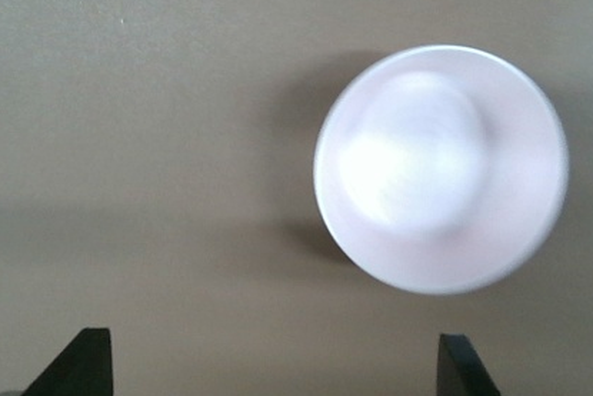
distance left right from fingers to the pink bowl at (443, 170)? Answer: Seen from the wrist camera, the pink bowl at (443, 170) is offset from the fingertips by 3.3 in to the right.
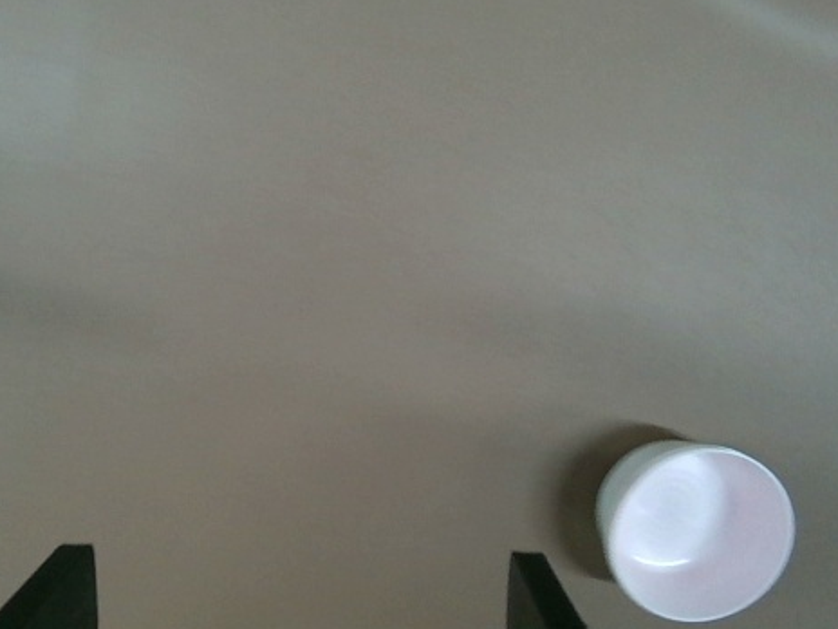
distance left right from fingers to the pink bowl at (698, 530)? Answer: Seen from the wrist camera, the pink bowl at (698, 530) is offset from the fingertips by 9.8 in to the right.
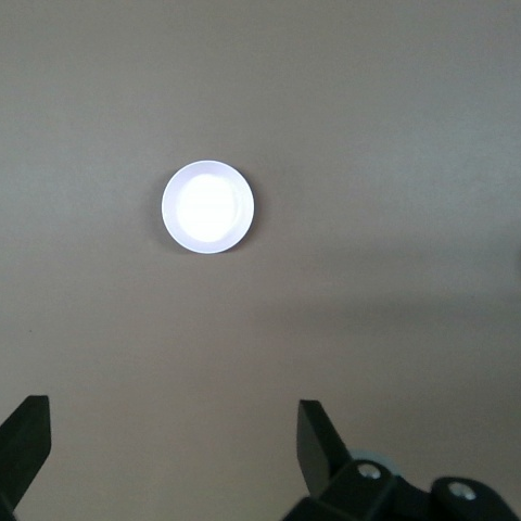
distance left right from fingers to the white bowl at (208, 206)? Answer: Seen from the wrist camera, the white bowl at (208, 206) is offset from the fingertips by 0.8 in to the right.
